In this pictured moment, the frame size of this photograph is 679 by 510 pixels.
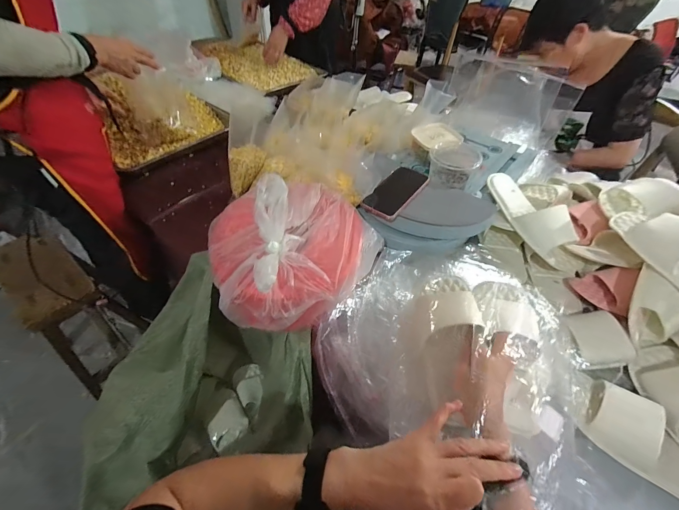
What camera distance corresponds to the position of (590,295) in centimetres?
53.9

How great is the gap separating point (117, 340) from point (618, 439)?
1.36 metres

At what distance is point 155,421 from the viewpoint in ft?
2.12

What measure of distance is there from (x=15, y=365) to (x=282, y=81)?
142.2cm

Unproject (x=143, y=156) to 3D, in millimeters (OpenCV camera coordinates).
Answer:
(-528, -265, 793)

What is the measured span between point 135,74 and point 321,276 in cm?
66.9

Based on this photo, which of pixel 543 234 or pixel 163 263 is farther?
pixel 163 263

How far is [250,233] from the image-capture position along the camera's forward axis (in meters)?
0.46

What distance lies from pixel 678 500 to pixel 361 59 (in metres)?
2.53

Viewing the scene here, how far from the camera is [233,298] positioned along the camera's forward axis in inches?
17.36

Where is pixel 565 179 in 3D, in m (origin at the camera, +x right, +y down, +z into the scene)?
(0.570, -0.189, 0.742)

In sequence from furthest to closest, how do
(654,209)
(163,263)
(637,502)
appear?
1. (163,263)
2. (654,209)
3. (637,502)

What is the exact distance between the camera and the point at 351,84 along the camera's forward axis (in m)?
0.82

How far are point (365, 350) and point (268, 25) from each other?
1.46 meters

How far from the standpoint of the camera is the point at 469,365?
396 millimetres

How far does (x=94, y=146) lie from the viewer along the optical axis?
2.152 feet

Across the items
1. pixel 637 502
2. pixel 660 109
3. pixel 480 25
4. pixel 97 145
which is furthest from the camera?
pixel 480 25

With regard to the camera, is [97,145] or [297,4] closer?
[97,145]

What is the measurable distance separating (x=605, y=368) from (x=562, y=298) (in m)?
0.15

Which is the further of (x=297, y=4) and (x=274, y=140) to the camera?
(x=297, y=4)

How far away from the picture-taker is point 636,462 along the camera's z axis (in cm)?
39.9

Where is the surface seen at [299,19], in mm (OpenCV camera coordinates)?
(-146, -858, 1072)

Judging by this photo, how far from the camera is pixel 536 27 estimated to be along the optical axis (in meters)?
0.90
